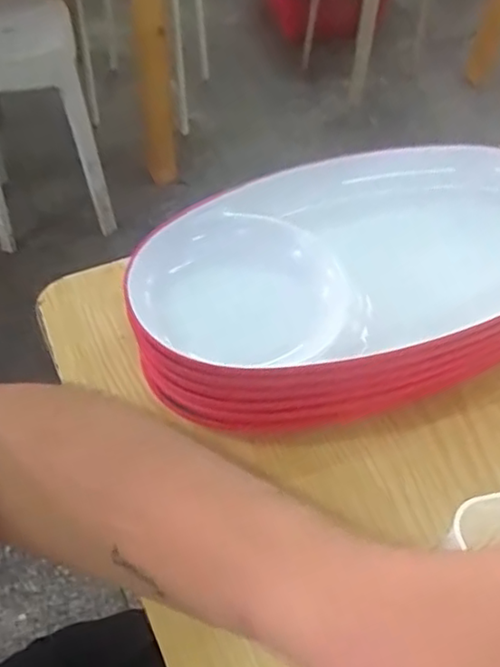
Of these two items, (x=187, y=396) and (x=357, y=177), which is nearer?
(x=187, y=396)

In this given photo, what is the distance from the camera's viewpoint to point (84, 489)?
25.1 centimetres

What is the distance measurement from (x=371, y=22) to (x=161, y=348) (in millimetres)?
2122

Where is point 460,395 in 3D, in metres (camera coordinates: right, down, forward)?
(0.148, 0.044, 0.457)

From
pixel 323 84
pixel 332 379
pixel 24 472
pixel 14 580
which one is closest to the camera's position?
pixel 24 472

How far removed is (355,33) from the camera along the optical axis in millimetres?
2227

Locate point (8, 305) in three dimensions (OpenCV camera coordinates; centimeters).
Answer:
(-59.2, -6.5, 160.0)

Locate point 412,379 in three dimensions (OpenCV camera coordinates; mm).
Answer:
(102, 29, 407)

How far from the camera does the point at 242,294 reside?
1.518 feet

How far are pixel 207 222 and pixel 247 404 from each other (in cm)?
13.3

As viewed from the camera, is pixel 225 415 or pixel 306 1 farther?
pixel 306 1

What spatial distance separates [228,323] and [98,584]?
0.813 metres

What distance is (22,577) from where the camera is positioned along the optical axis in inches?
42.95

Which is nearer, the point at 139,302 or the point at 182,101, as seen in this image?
the point at 139,302

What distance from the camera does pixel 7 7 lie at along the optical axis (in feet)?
4.576

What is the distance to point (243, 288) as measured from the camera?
46.2cm

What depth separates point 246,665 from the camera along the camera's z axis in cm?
33.8

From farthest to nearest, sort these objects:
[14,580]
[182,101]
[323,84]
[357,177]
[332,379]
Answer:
[323,84] → [182,101] → [14,580] → [357,177] → [332,379]

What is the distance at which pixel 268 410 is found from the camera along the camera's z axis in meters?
0.397

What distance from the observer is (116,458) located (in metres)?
0.252

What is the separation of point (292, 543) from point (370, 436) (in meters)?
0.270

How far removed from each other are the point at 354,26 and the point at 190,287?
2.047m

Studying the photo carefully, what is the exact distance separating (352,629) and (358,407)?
257 millimetres
